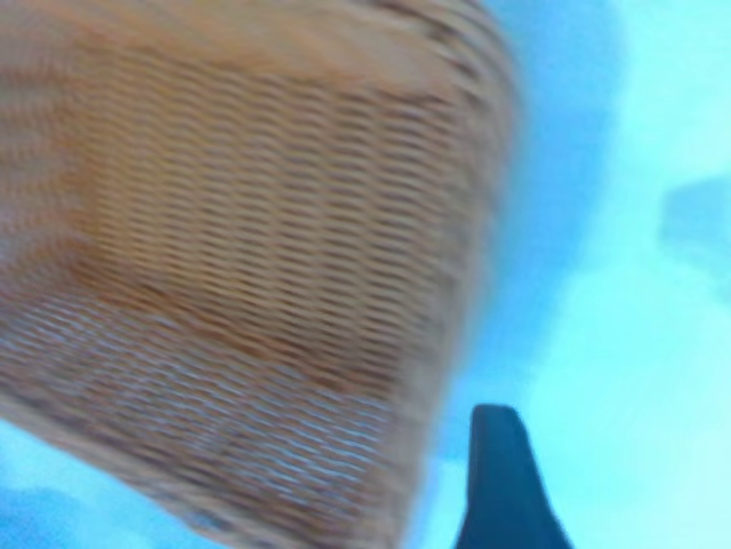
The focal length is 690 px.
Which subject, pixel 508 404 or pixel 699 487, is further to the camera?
pixel 508 404

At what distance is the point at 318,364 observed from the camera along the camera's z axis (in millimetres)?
312

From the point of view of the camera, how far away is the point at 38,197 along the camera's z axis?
0.333 metres

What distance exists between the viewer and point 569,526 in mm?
284

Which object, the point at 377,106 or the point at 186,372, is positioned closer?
the point at 377,106

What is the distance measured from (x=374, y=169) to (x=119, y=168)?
137mm

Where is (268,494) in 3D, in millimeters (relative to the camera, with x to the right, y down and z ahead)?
(-34, 81, 264)

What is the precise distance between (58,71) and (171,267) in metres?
0.101

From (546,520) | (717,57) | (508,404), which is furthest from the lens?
(508,404)

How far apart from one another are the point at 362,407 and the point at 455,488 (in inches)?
2.24

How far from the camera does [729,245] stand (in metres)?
0.223

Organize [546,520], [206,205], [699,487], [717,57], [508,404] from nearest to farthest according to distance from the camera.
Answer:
[546,520], [717,57], [699,487], [508,404], [206,205]

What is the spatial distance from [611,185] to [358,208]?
95 mm

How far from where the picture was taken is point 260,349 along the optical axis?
0.323 meters

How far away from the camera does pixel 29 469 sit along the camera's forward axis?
0.492 metres

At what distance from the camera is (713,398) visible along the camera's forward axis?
240 millimetres

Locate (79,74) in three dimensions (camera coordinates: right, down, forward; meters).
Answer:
(-0.124, -0.091, 0.310)

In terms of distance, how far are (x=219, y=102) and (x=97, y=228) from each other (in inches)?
3.98

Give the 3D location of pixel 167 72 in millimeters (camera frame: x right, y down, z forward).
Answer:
(-83, -90, 302)

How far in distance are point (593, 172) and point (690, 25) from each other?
0.052 m

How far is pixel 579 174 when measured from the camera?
0.790 ft

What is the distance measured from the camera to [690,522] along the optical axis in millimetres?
257

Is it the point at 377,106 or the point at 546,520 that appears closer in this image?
the point at 546,520
